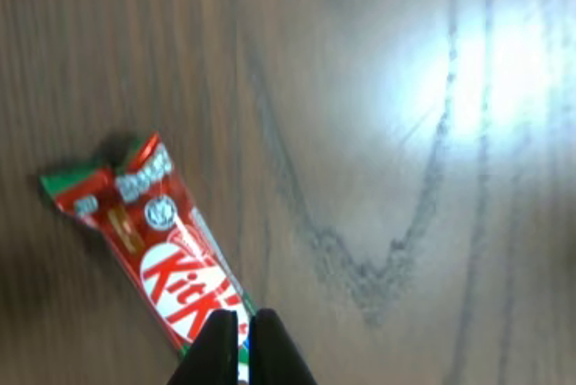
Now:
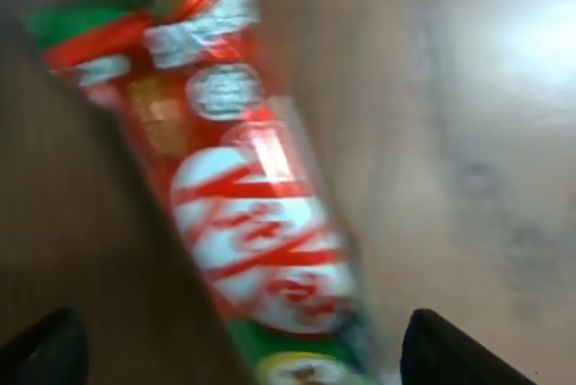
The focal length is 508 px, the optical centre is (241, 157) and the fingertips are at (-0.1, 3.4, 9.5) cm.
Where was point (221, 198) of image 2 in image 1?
[169, 273]
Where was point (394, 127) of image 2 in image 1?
[271, 215]
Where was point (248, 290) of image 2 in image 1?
[190, 327]
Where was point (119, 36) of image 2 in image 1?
[97, 185]
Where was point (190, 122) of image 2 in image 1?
[146, 231]
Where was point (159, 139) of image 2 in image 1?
[129, 242]
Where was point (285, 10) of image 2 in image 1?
[192, 154]
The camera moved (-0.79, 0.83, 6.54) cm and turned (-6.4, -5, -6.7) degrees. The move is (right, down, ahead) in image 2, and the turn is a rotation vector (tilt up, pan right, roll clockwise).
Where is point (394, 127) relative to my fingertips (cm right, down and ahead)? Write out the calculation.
In image 1: (271, 215)
Lens distortion: small
Without the rotation = (271, 215) rotated by (6.4, 5, 6.7) degrees = (312, 164)
Shift in x = 312 - 394 = -82 px
Pixels from centre = 312 - 241 = 71 px
Depth = (focal length * move right - pixels from centre * move ahead) / shift = (508 * (-0.79) - 71 * 6.54) / (-82) = (-401.32 - 464.34) / (-82) = -865.66 / (-82) = 10.6 cm
Right of the camera = (x - centre x) * depth / focal length = (394 - 241) * 10.6 / 508 = 3.2 cm
Down from the camera = (y - centre y) * depth / focal length = (127 - 157) * 10.6 / 508 = -0.6 cm
Offset = (right, down, depth) - fingertips = (3.2, -0.6, 10.6) - (-0.1, 3.4, 9.5) = (3.3, -4.0, 1.1) cm
If I closed now, would that point be between the fingertips? no
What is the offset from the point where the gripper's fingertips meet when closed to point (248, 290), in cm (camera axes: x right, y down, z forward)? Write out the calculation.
In image 1: (190, 327)
Lens distortion: small
Without the rotation = (190, 327) rotated by (6.4, 5, 6.7) degrees = (220, 261)
Shift in y = 261 - 290 = -29 px
Pixels from centre = 261 - 157 = 104 px
Depth = (focal length * move down - pixels from centre * move ahead) / shift = (508 * 0.83 - 104 * 6.54) / (-29) = (421.64 - 680.16) / (-29) = -258.52 / (-29) = 8.9 cm
Right of the camera = (x - centre x) * depth / focal length = (248 - 241) * 8.9 / 508 = 0.1 cm
Down from the camera = (y - centre y) * depth / focal length = (290 - 157) * 8.9 / 508 = 2.3 cm
Offset = (right, down, depth) - fingertips = (0.1, 2.3, 8.9) - (-0.1, 3.4, 9.5) = (0.2, -1.1, -0.6) cm
If I closed now, would that point be between the fingertips? maybe
